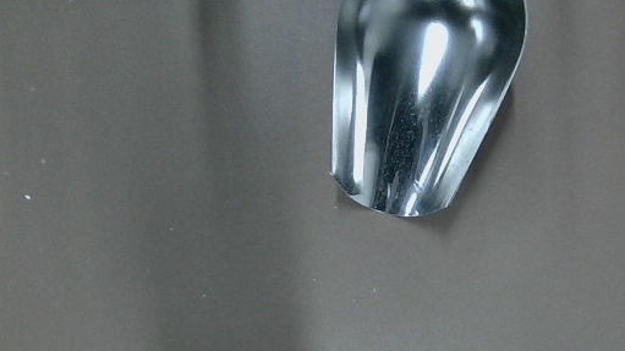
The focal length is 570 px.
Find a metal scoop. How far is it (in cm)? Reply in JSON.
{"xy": [432, 36], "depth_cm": 29.5}
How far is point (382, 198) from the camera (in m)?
0.315
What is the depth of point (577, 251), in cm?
32.6
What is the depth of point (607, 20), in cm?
31.8
